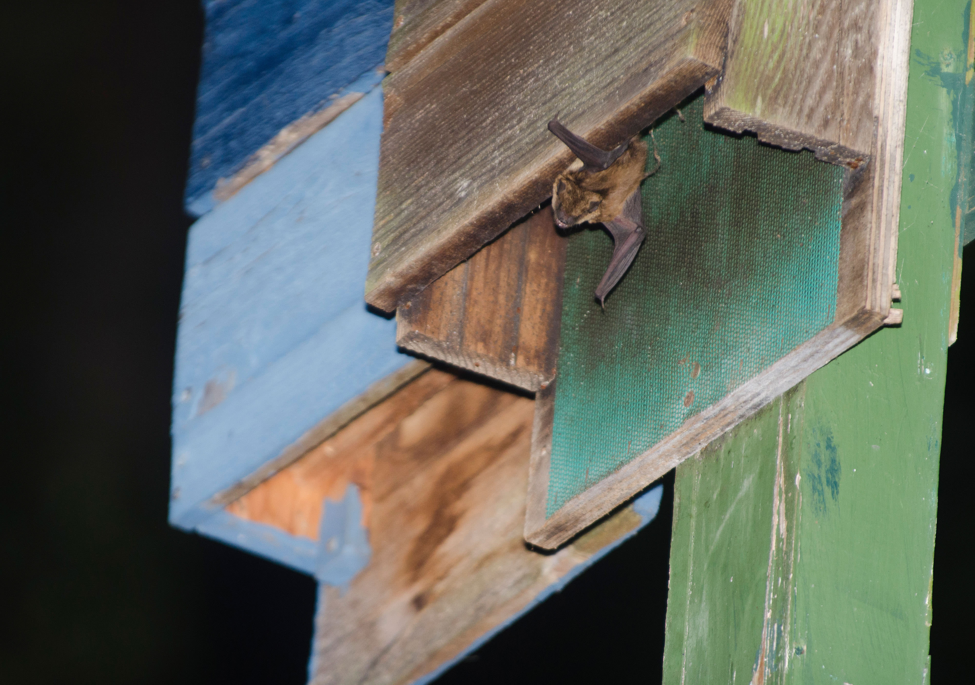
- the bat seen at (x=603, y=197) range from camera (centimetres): 92.5
